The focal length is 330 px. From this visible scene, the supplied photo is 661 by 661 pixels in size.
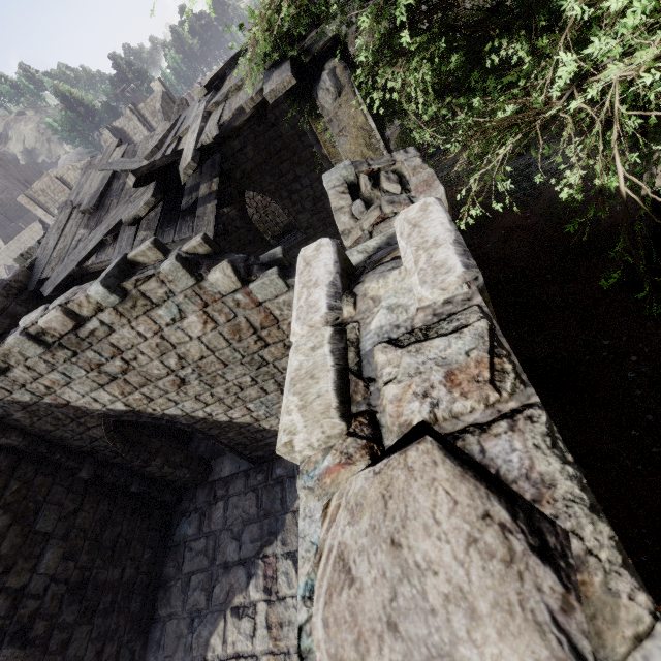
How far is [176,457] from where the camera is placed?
30.6 ft

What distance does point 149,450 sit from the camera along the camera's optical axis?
876cm

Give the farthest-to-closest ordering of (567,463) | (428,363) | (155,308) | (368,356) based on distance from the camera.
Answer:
(155,308)
(368,356)
(428,363)
(567,463)

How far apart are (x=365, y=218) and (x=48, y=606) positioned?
10.1 meters

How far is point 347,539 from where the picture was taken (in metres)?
0.77

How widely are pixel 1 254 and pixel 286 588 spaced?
58.9m

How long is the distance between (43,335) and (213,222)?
14.0 feet

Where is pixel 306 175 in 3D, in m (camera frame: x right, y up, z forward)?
(-0.97, 6.21, 13.20)

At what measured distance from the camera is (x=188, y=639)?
781 cm

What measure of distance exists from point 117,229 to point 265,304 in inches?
262

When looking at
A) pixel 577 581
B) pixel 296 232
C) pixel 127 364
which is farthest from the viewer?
pixel 296 232

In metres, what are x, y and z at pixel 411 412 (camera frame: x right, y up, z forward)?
(0.23, -0.23, 0.94)

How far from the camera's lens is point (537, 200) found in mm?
12211

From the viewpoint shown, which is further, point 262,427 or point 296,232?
point 296,232

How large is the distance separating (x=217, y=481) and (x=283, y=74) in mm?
10357

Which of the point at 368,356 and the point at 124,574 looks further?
the point at 124,574

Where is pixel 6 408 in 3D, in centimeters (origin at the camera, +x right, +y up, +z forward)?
(-667, -161, 681)

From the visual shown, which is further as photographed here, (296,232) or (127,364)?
(296,232)

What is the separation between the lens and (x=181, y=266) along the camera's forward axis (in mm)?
4711

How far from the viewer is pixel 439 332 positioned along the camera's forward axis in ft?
3.47

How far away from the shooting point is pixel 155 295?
16.8ft

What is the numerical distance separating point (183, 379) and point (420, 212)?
20.4 ft

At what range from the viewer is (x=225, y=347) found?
5.92 m
